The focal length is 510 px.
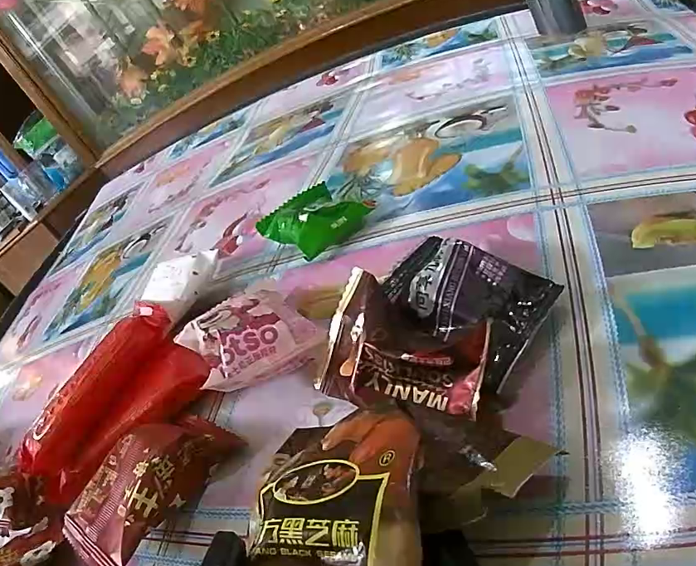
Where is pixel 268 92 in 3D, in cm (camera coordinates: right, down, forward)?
(-9.9, -25.2, 62.7)

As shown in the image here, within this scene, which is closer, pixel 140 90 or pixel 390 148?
pixel 390 148

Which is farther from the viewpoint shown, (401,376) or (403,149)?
(403,149)

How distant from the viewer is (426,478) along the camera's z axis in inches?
4.07

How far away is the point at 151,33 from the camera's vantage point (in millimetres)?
1253

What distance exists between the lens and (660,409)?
11.9 centimetres

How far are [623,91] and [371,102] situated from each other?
0.706ft

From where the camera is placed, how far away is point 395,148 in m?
0.32

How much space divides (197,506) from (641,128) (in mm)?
274

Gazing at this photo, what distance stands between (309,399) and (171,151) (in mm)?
558

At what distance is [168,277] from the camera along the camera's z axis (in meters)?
0.27

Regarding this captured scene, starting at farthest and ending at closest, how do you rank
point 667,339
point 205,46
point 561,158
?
point 205,46, point 561,158, point 667,339

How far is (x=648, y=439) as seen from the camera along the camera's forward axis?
11.5 cm

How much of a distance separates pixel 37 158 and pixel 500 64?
1538 mm

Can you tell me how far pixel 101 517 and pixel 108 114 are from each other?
156.3 cm

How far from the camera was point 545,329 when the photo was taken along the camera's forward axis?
6.27 inches

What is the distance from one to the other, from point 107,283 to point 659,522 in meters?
0.43

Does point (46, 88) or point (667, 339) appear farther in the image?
point (46, 88)

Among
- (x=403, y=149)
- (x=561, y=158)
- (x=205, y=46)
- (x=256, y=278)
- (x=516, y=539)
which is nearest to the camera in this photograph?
(x=516, y=539)

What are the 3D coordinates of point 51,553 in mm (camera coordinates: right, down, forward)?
(-136, 114, 178)

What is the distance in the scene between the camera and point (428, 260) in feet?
0.59

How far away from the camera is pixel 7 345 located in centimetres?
47.5

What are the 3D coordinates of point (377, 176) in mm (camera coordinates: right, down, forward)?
(18, -64, 301)
